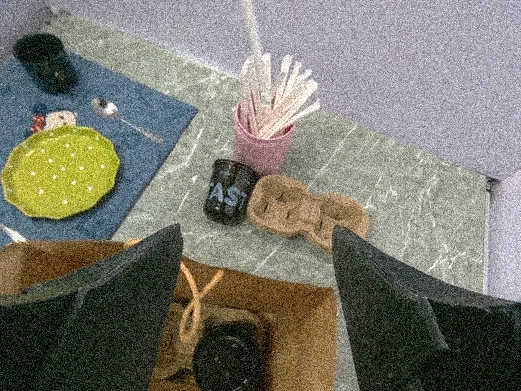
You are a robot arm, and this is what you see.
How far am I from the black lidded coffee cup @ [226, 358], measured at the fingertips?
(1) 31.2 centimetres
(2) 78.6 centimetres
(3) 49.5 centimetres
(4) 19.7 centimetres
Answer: 1
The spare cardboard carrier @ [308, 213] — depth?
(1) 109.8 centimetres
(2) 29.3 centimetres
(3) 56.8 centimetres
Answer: 3
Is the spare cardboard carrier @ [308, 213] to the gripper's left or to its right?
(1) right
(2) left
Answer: 1
